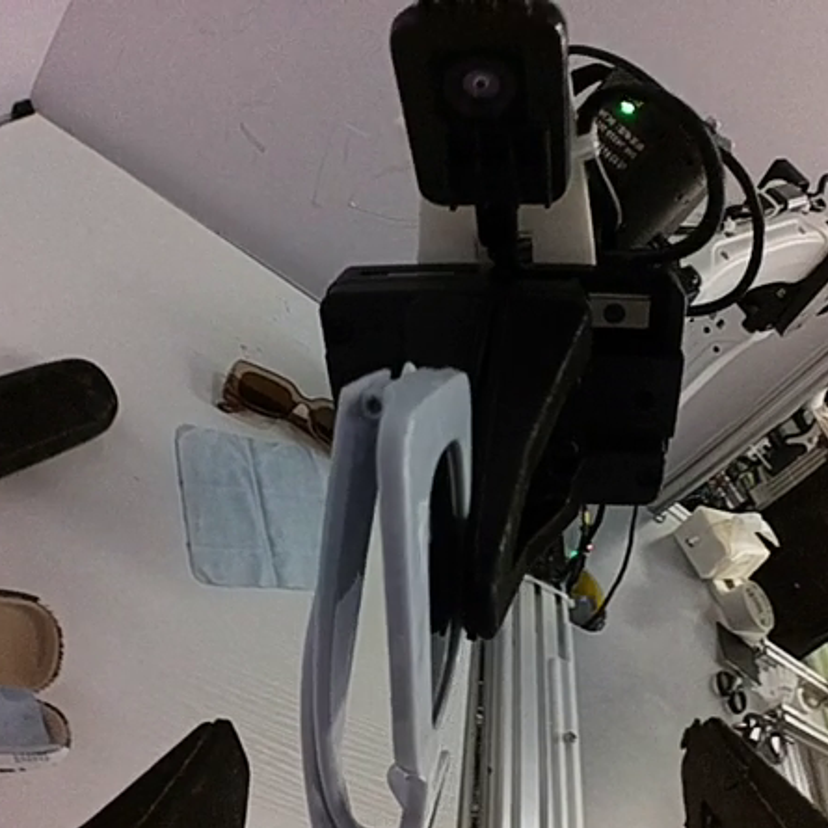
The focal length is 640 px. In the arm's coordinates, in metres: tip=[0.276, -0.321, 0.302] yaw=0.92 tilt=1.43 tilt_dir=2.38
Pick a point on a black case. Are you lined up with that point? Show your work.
Black case: pixel (17, 419)
Spot straight below the gripper: (438, 774)
Error right in the image ≈ -0.171 m
Error up in the image ≈ 0.239 m
Image right, in the arm's axes = (cos(yaw), sin(yaw)) = (cos(0.92), sin(0.92)) = (0.606, 0.796)
Image up, in the arm's axes = (-sin(yaw), cos(yaw)) = (-0.796, 0.606)
Move = error right × image right + error up × image up = -0.171 × (0.606, 0.796) + 0.239 × (-0.796, 0.606) = (-0.294, 0.009) m
Goal = tip + move = (0.276, -0.321) + (-0.294, 0.009) = (-0.018, -0.312) m
Distance to move = √((-0.294)² + 0.009²) = 0.294 m
Lined up (within 0.02 m)? 0.294 ≥ 0.02, so no
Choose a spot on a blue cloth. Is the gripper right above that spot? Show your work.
Blue cloth: pixel (252, 492)
Spot straight below the gripper: (438, 774)
Error right in the image ≈ 0.003 m
Error up in the image ≈ 0.324 m
Image right, in the arm's axes = (cos(yaw), sin(yaw)) = (cos(0.92), sin(0.92)) = (0.606, 0.796)
Image up, in the arm's axes = (-sin(yaw), cos(yaw)) = (-0.796, 0.606)
Move = error right × image right + error up × image up = 0.003 × (0.606, 0.796) + 0.324 × (-0.796, 0.606) = (-0.256, 0.199) m
Goal = tip + move = (0.276, -0.321) + (-0.256, 0.199) = (0.020, -0.122) m
Distance to move = √((-0.256)² + 0.199²) = 0.324 m
Lined up (within 0.02 m)? 0.324 ≥ 0.02, so no
